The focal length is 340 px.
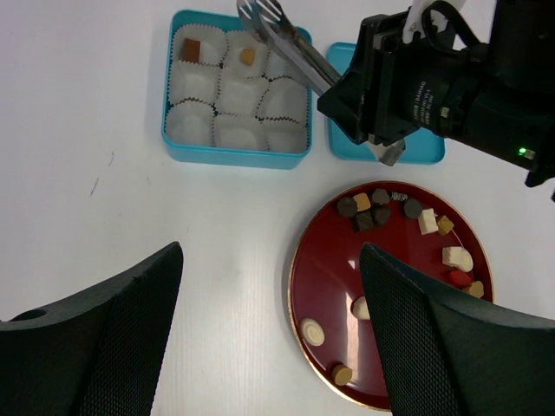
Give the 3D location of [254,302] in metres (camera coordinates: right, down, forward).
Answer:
(-0.031, 0.120, 0.438)

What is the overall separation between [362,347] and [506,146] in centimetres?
33.0

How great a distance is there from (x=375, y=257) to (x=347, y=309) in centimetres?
35.0

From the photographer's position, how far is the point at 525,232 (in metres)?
0.538

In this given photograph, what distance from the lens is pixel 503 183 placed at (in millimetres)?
545

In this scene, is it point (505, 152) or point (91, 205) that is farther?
point (91, 205)

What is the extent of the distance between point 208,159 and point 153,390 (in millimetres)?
345

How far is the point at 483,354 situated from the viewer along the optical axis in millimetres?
63

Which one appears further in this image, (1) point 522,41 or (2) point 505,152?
(2) point 505,152

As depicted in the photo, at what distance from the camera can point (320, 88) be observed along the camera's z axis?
13.99 inches

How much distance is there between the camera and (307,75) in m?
0.351

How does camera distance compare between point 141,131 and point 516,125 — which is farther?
point 141,131

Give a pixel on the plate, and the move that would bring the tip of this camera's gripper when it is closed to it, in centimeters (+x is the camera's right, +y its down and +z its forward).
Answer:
(299, 287), offset (3.1, 8.3, 29.6)

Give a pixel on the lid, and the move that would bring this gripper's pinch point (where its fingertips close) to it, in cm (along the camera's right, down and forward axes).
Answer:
(416, 152), offset (21.6, -10.7, 37.2)

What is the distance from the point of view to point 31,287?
1.282 ft

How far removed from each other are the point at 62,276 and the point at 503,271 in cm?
61.4

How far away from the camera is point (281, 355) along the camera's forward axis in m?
0.434

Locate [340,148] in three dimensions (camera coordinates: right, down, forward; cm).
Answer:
(9.0, -8.9, 49.6)

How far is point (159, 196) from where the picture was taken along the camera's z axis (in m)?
0.436
